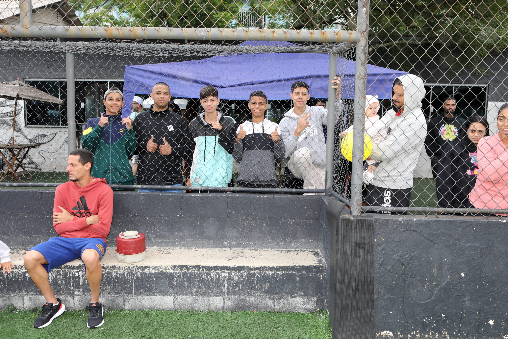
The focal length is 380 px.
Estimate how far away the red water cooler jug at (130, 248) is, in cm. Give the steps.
Edge pixels: (130, 230), (130, 263)
Actual size ~ 27.5 cm
Apparent size = 263 - 230 = 33 px
Depth = focal length * actual size / apparent size = 380 * 27.5 / 33 = 316.7 cm
